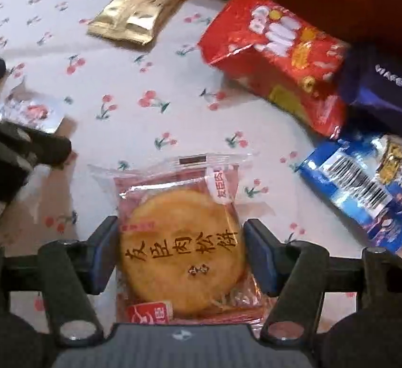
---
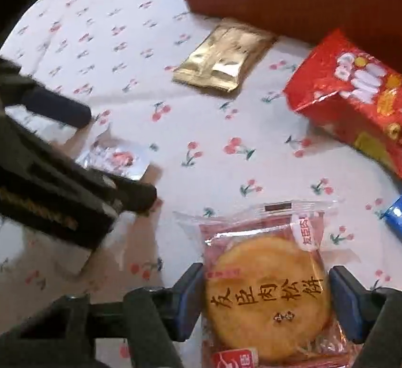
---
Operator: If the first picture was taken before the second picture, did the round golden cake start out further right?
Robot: No
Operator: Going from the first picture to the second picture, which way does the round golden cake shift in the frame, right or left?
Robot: Right
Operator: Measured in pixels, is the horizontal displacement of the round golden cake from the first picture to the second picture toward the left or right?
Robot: Right
